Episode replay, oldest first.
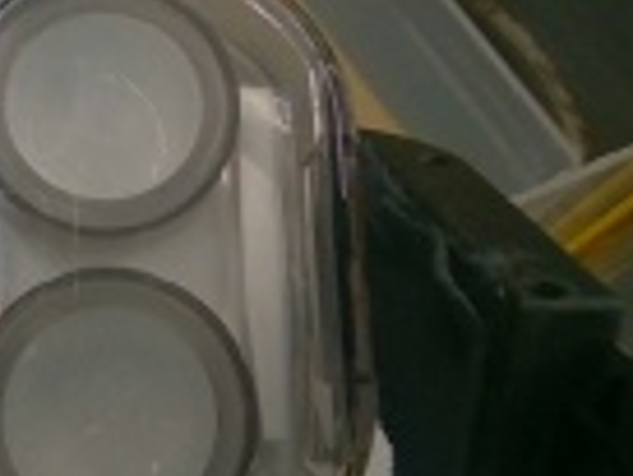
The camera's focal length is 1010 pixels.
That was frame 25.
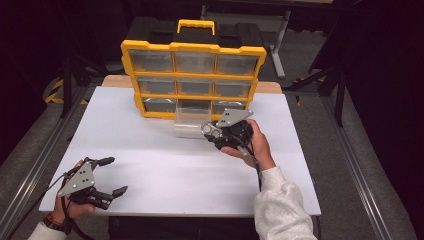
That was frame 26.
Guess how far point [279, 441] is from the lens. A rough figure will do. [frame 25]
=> 4in
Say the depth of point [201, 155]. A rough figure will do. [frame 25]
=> 4in
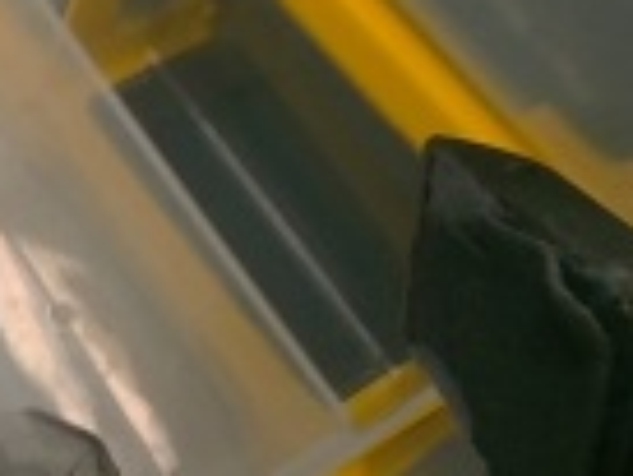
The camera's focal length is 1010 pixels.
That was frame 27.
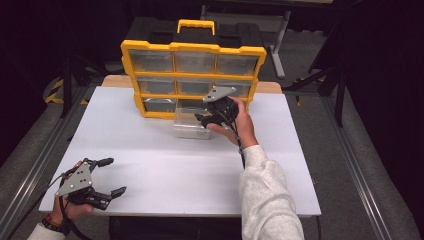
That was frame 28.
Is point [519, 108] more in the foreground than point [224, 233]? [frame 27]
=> yep
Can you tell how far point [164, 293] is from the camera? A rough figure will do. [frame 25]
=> 3in
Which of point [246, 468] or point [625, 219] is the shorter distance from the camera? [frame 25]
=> point [246, 468]
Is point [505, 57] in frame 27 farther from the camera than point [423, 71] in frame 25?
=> nope
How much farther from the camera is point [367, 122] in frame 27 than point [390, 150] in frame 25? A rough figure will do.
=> 4in
